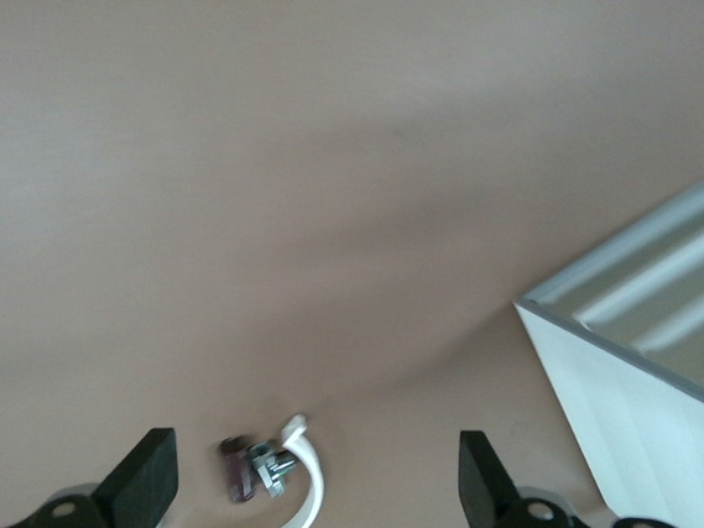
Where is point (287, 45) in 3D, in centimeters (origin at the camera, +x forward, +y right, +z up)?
(42.4, -5.7, 19.2)

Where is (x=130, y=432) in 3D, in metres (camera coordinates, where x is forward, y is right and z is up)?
(0.465, -0.219, -0.167)

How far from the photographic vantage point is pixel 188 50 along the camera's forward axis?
1.331 feet

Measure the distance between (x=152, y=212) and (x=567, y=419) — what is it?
53.8cm

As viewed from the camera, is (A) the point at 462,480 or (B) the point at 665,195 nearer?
(A) the point at 462,480

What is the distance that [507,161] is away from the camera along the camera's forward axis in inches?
19.66

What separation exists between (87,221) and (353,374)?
0.295 m

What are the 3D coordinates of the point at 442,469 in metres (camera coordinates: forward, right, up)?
(0.567, 0.108, -0.246)

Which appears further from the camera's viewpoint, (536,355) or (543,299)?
(536,355)

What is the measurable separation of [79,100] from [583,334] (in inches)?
18.95

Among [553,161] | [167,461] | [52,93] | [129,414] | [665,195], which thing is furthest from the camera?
[665,195]

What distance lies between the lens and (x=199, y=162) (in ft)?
1.402

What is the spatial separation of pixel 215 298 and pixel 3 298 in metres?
0.180

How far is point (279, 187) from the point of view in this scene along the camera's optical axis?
449 mm

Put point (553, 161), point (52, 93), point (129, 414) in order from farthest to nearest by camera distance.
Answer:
point (553, 161)
point (129, 414)
point (52, 93)

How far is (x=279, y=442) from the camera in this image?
50.4 centimetres

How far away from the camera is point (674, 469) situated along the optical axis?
41.6 centimetres

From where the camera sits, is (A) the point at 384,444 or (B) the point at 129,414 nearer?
(B) the point at 129,414

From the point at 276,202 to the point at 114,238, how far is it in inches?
5.80

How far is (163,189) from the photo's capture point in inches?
16.73

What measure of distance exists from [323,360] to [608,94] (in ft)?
1.350

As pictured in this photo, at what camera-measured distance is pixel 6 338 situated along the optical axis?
0.419 m

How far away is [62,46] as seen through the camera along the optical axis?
38.3 cm
